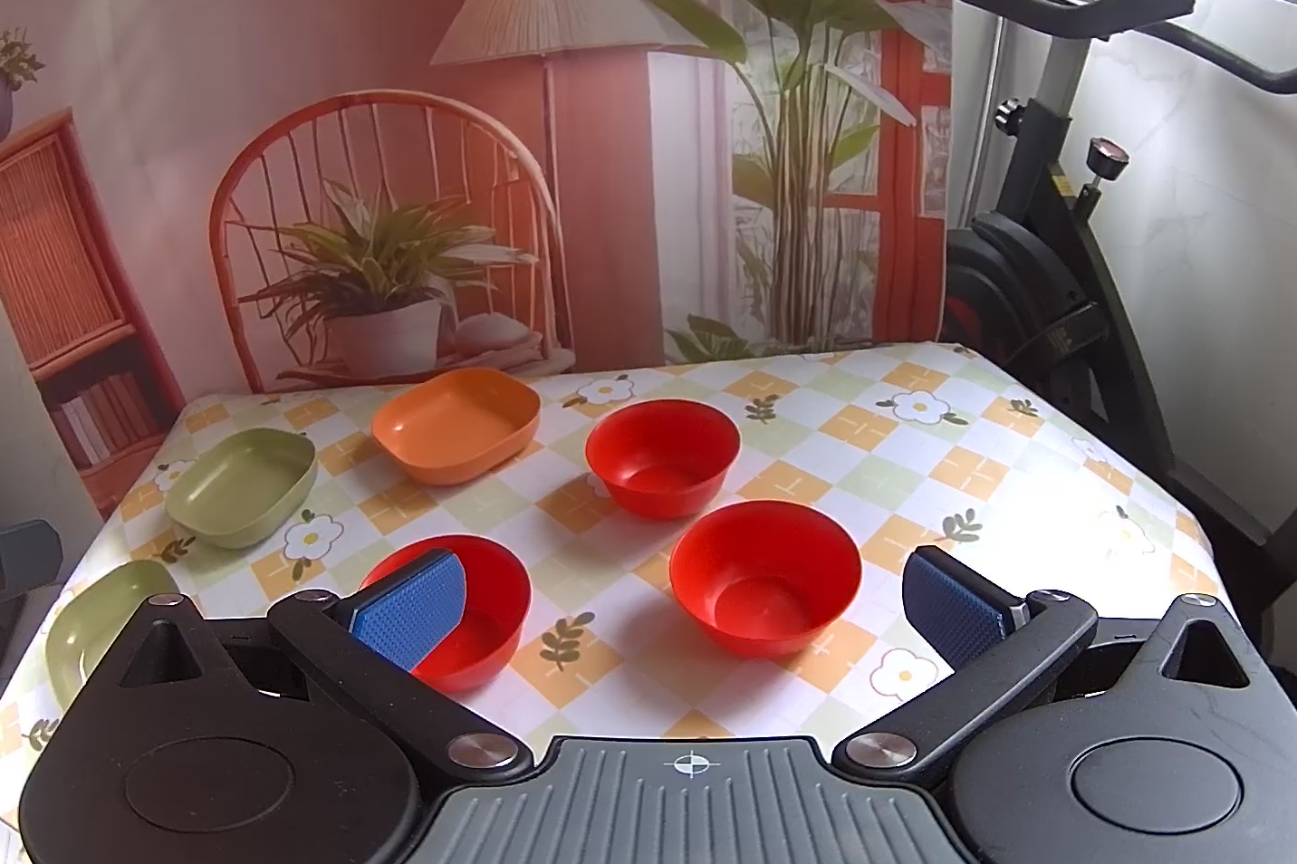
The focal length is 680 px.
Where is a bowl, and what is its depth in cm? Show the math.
Pixel: (762, 576)
Edge pixels: (708, 514), (823, 629)
Apparent span = √((823 - 708)² + (629 - 514)²) = 163 px
Real span ≈ 10.9 cm
Depth = focal length × real span / apparent span = 680 × 10.9 / 163 = 45.5 cm
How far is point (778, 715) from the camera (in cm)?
36.9
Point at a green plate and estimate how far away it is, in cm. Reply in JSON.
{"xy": [244, 486], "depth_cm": 54.9}
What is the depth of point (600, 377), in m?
0.717
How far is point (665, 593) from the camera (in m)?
0.458
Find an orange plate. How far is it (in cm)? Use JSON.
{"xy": [460, 420], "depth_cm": 64.3}
